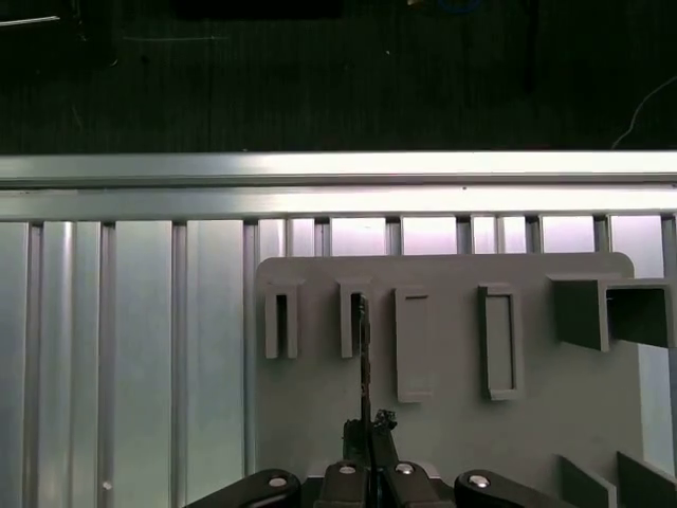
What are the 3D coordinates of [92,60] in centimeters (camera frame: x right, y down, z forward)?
(-61.0, -49.6, 103.4)

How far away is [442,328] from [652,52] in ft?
4.250

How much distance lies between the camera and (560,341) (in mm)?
226

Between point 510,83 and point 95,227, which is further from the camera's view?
point 510,83

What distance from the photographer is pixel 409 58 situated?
1.057m

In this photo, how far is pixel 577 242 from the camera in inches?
9.28

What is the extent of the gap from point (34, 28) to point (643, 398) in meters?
1.389

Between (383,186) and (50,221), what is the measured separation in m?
0.186

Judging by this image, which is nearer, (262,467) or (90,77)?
(262,467)

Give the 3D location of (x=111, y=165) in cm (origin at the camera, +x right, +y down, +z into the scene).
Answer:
(-12.4, -5.2, 22.9)

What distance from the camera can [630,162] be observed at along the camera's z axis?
0.779 ft

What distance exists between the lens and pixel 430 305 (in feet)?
0.736

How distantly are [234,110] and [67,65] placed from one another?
1.423 feet

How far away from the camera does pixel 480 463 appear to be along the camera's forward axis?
0.222 meters

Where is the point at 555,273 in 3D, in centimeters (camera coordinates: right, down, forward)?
(12.0, 0.8, 22.9)

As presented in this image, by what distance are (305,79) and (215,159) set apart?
35.56 inches

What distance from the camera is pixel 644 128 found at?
42.39 inches

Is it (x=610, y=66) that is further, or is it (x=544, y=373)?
(x=610, y=66)

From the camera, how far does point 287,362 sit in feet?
0.732

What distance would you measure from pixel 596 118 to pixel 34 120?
4.667 ft

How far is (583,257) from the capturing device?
23.1 cm
